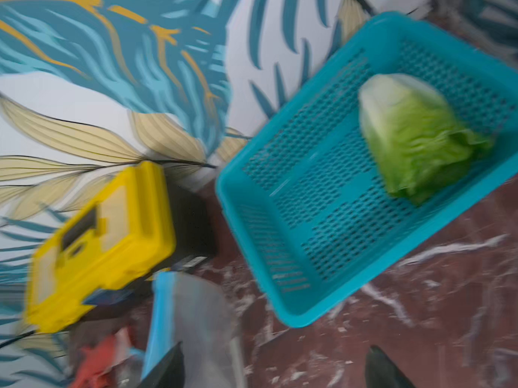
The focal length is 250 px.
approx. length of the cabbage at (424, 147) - 17.3 cm
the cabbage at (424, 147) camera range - 28.8 cm
